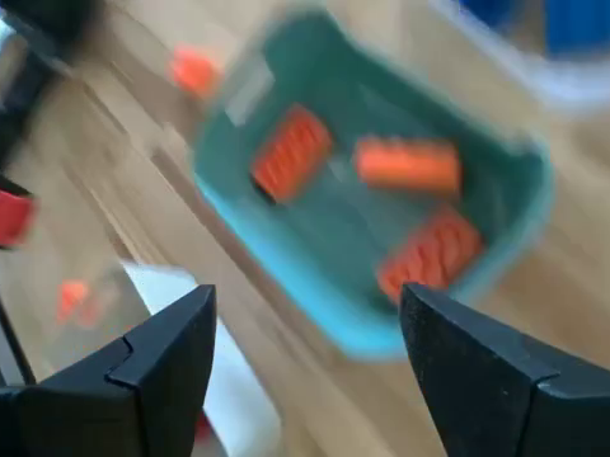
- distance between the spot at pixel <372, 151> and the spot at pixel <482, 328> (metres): 0.22
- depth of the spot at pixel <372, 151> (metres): 0.29
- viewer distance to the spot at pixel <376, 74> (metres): 0.29
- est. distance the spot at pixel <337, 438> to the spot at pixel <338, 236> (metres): 0.15
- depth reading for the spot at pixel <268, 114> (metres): 0.32
